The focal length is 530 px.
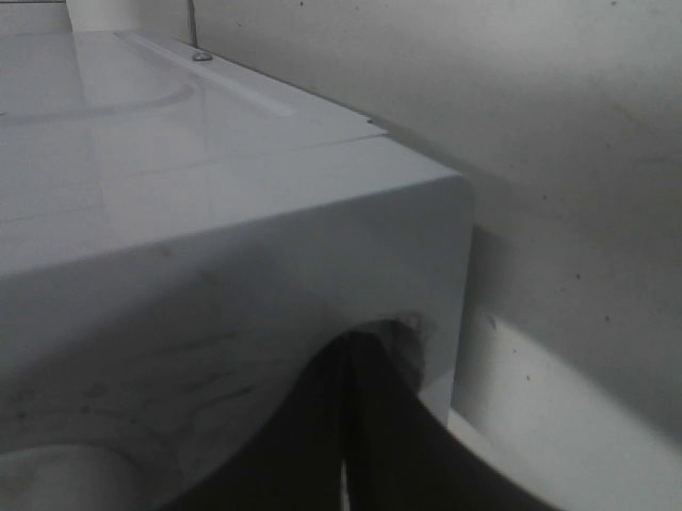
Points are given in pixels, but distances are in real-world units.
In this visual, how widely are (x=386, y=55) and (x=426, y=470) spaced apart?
0.398ft

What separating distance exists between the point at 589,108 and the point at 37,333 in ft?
0.333

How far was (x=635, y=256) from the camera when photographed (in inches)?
4.01

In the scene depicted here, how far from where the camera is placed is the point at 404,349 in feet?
0.376

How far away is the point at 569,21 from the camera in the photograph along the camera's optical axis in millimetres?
103

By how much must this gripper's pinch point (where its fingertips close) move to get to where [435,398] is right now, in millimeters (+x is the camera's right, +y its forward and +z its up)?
(22, 7, -8)

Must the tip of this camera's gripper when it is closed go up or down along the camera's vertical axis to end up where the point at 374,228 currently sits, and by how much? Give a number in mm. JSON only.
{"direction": "up", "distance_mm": 32}

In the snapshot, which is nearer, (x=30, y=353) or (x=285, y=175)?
(x=30, y=353)

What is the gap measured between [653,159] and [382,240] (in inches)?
1.96

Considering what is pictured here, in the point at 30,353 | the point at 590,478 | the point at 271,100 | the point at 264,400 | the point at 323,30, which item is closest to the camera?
the point at 30,353

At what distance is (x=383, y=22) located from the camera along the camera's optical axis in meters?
0.155

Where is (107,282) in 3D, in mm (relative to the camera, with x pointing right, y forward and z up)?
(-33, 76, -7)

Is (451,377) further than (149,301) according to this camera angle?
Yes

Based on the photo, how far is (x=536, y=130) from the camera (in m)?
0.116

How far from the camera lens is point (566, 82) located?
0.107 meters

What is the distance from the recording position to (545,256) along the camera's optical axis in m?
0.121

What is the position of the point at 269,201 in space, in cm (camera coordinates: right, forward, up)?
(-1.2, 9.2, 0.6)

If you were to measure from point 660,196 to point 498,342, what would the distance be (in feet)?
0.194

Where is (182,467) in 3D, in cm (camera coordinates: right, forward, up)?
(-2.8, 9.4, -4.1)

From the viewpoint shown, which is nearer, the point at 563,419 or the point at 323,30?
the point at 563,419

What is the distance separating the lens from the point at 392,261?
0.104m

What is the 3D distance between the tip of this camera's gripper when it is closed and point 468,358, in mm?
49

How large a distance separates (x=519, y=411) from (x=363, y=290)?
0.066m

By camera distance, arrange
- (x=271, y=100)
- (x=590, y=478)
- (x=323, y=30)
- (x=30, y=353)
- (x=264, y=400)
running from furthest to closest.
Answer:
(x=323, y=30)
(x=271, y=100)
(x=590, y=478)
(x=264, y=400)
(x=30, y=353)

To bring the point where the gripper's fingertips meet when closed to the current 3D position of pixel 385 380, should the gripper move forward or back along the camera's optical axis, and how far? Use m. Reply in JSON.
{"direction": "back", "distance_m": 0.027}

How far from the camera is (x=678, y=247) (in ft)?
0.310

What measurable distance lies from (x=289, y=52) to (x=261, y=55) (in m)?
0.029
